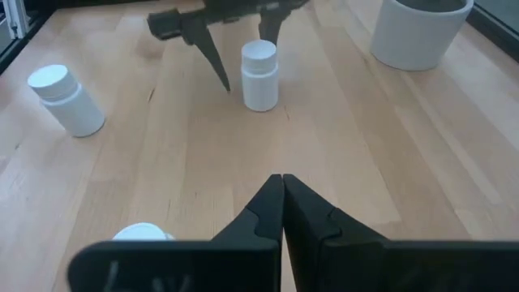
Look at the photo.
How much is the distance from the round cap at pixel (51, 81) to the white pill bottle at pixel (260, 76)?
Around 7.8 inches.
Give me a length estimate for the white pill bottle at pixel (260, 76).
Roughly 3.0 inches.
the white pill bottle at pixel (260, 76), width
About 1.5 inches.
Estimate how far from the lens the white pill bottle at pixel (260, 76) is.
The depth is 10.5 inches.
